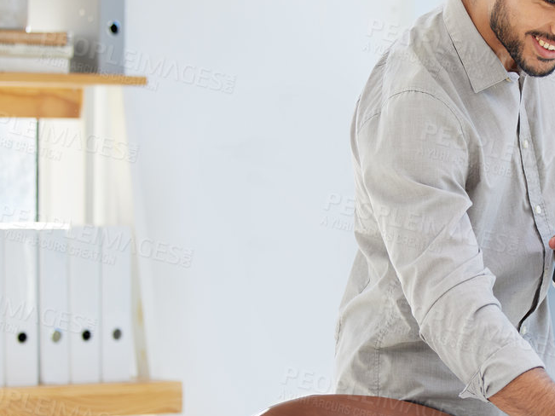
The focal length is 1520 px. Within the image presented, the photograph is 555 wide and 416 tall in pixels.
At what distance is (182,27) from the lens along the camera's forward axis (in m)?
3.88

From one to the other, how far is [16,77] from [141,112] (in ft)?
1.65

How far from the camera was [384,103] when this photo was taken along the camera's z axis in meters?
2.20

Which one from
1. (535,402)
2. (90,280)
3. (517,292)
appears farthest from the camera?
(90,280)

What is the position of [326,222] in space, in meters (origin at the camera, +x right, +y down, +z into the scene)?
(0.13, 0.04, 4.00)

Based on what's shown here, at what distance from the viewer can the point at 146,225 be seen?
12.5 ft

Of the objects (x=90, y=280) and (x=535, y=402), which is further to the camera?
(x=90, y=280)

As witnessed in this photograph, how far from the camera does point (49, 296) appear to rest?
3.43 metres

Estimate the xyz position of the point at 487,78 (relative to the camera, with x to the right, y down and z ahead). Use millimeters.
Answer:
(312, -194, 2252)

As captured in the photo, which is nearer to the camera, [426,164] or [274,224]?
[426,164]

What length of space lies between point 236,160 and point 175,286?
0.36m

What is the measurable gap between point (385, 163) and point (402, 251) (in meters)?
0.15

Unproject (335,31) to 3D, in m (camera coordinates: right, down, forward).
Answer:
(0.15, -0.46, 4.00)

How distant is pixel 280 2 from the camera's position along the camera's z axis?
13.0 ft

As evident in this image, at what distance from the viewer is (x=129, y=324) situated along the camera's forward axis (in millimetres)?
3528

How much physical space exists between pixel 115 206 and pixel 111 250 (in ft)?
0.61

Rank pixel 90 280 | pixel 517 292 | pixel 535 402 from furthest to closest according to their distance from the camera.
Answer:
pixel 90 280
pixel 517 292
pixel 535 402

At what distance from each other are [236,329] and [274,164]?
1.43ft

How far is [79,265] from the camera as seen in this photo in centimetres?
345

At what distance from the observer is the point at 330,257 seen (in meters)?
4.02

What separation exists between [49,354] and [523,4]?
166 centimetres

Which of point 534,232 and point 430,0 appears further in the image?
point 430,0

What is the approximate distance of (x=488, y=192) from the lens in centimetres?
224
